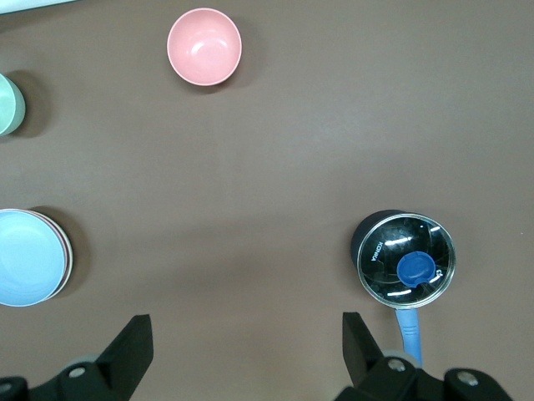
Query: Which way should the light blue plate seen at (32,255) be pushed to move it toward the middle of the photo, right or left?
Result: Right
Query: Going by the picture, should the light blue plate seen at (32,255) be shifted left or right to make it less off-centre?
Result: Right
